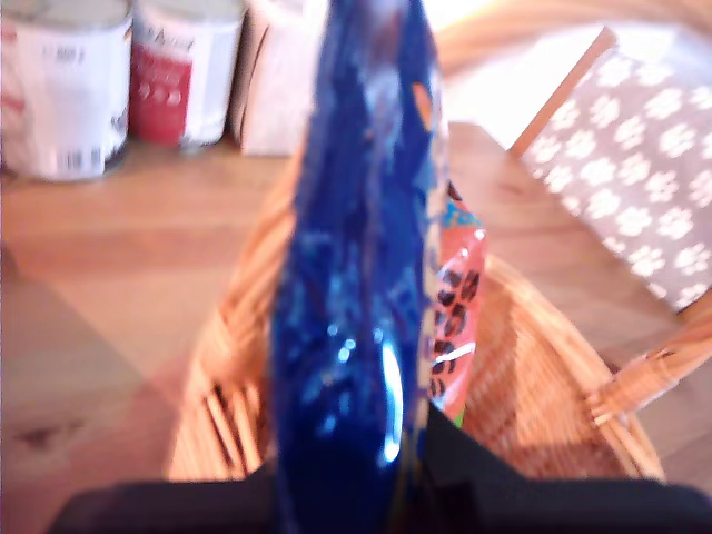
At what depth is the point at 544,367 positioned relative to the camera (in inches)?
9.88

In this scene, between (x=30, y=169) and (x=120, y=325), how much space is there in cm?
15.0

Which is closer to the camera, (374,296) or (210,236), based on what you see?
(374,296)

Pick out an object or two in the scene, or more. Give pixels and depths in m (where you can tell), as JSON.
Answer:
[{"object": "basket", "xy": [533, 378]}, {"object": "blue bag", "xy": [350, 267], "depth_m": 0.073}]

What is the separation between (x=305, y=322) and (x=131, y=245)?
0.317 m

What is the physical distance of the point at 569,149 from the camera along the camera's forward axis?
61.4 centimetres

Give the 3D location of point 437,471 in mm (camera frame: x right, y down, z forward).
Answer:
(12, 32, 81)

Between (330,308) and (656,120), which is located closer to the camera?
(330,308)

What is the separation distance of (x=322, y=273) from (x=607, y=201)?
0.588 m

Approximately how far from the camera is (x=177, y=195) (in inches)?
15.79

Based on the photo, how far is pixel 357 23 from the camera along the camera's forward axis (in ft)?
0.268

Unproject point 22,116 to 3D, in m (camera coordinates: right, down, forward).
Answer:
(-0.223, -0.103, 0.329)

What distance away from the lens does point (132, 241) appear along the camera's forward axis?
0.350 meters

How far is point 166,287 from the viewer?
0.331 m

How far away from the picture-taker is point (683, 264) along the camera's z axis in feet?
1.700

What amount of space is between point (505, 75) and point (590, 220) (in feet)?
0.763

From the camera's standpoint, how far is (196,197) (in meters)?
0.406

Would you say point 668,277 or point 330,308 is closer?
point 330,308
